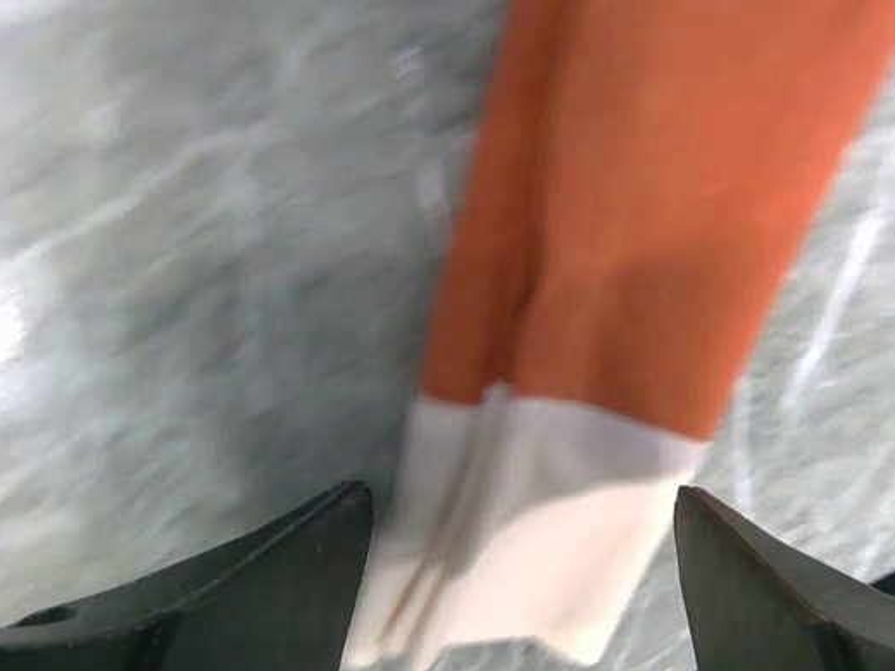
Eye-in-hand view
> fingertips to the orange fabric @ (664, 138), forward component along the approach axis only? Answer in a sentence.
Along the gripper's pointing direction, the orange fabric @ (664, 138) lies ahead of the fingertips by 1.9 in.
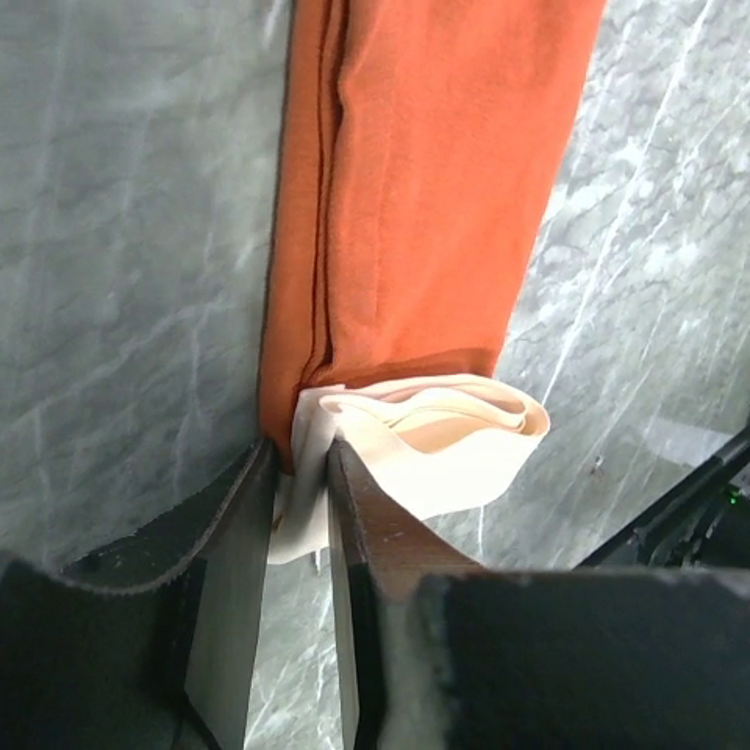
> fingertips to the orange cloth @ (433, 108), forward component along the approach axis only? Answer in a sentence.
Along the gripper's pointing direction, the orange cloth @ (433, 108) lies ahead of the fingertips by 2.0 in.
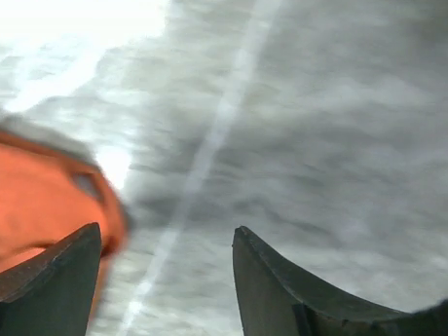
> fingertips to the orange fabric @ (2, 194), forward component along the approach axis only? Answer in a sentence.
Along the gripper's pointing direction, the orange fabric @ (2, 194) lies ahead of the fingertips by 0.9 in.
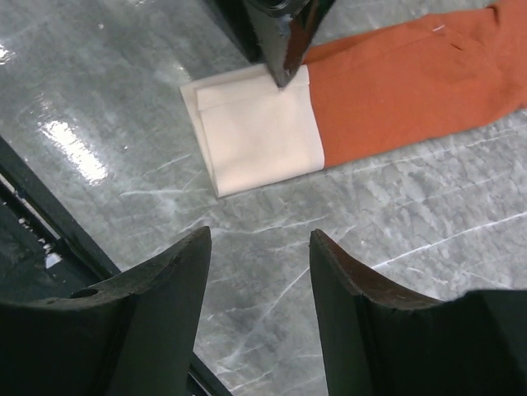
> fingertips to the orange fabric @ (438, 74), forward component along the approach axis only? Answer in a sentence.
Along the gripper's pointing direction, the orange fabric @ (438, 74) lies ahead of the fingertips by 5.6 in.
